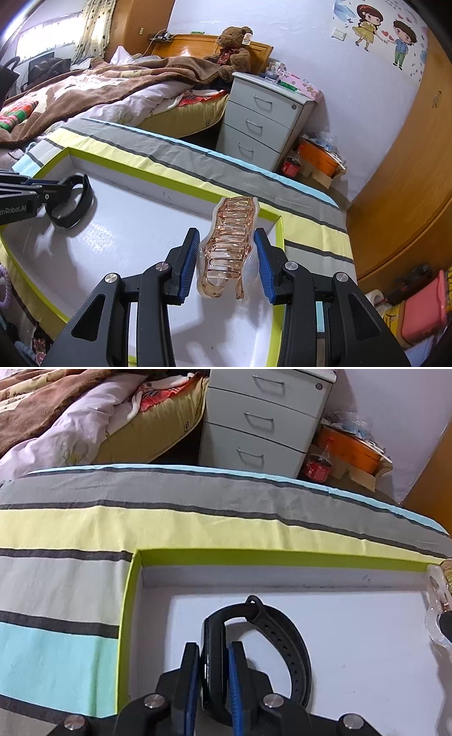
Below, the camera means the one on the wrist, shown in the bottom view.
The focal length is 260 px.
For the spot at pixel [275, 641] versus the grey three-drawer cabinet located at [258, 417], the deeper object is the grey three-drawer cabinet located at [258, 417].
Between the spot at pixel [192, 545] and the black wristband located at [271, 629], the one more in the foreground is the black wristband located at [271, 629].
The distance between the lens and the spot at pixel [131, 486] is 20.8 centimetres.
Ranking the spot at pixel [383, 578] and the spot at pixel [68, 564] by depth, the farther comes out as the spot at pixel [383, 578].
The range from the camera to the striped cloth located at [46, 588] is 13.6 centimetres.
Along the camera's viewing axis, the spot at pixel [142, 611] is 13.5 centimetres out.
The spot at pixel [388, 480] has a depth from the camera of 117.7 centimetres.
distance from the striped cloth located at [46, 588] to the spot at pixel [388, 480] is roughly 149.4 centimetres
